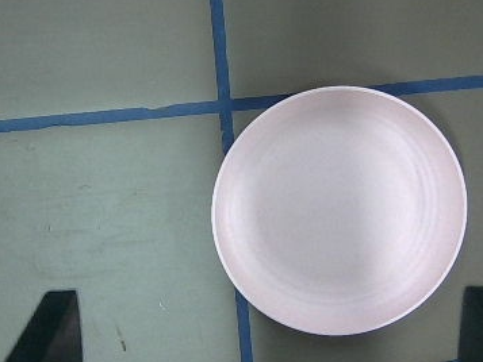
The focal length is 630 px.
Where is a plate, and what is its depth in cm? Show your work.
Pixel: (340, 197)
Endpoints: (249, 300), (429, 120)
Size in pixels = sqrt((429 - 249)^2 + (300 - 120)^2) = 255 px
Physical size ≈ 19.4 cm
Distance from the camera = focal length * physical size / size in pixels = 630 * 19.4 / 255 = 47.9 cm
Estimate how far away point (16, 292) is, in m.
0.516
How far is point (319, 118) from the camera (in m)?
0.489
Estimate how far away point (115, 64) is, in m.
0.489
